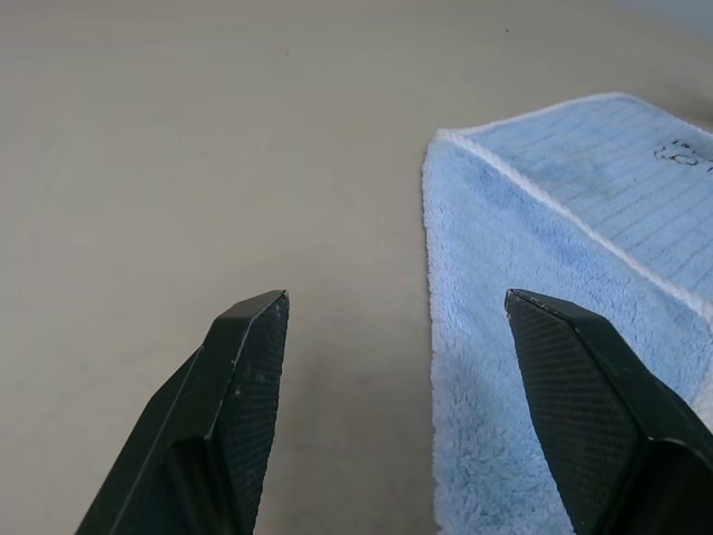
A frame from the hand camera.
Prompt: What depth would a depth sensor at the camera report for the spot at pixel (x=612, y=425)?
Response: 2.5 in

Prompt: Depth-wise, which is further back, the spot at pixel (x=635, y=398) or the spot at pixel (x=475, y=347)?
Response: the spot at pixel (x=475, y=347)

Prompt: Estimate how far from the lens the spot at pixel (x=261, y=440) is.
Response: 3.0 in

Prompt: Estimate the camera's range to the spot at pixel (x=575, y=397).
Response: 2.8 in

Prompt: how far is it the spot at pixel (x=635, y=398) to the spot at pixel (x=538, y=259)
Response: 5.7 in

